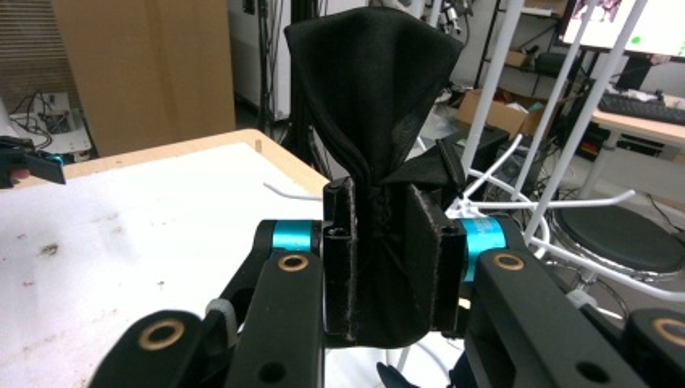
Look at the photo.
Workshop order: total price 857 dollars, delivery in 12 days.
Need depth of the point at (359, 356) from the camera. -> 13.3 in
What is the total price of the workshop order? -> The total price of the workshop order is 857 dollars.
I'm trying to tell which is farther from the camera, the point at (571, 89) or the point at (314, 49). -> The point at (571, 89)
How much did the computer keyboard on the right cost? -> The photo can't tell us what the keyboard cost.
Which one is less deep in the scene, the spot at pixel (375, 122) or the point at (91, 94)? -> The spot at pixel (375, 122)
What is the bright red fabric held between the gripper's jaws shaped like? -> The fabric between the jaws is black, not red, and it fans out above the point where it is pinched.
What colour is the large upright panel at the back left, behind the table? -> The large panel at the back left is brown.
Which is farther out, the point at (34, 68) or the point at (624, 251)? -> The point at (34, 68)
